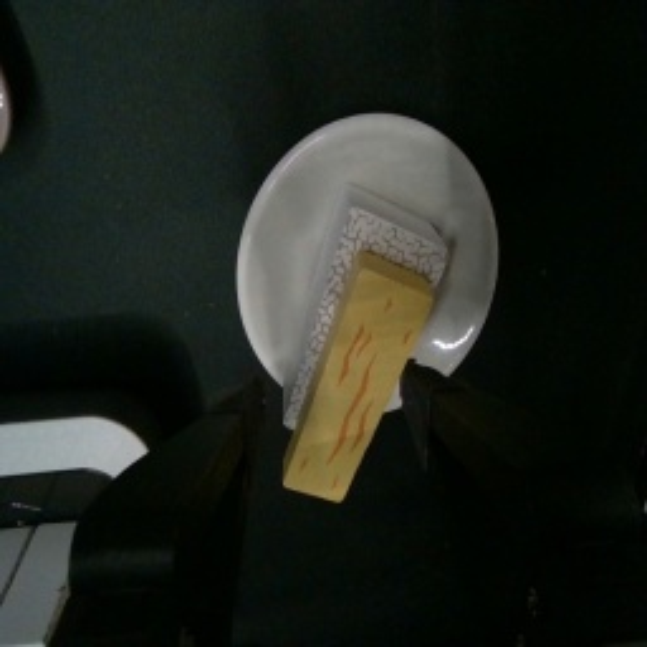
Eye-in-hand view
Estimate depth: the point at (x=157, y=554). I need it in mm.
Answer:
69
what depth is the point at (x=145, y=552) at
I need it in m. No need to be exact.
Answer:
0.07
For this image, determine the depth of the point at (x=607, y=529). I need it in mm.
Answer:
72
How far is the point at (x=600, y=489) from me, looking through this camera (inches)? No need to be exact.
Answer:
3
